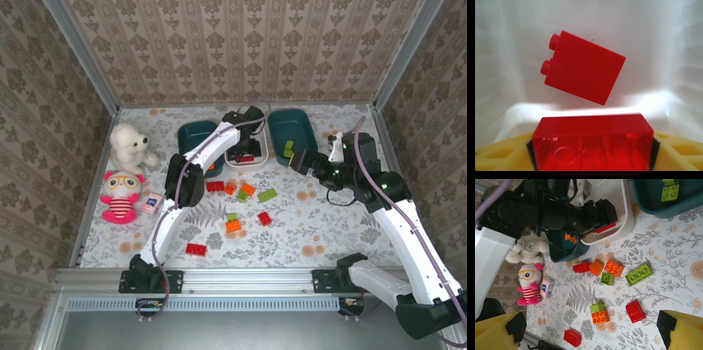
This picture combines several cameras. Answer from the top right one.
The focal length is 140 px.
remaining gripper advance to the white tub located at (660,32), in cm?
4.4 cm
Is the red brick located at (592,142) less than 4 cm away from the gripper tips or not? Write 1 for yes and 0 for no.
1
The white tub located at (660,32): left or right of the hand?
right
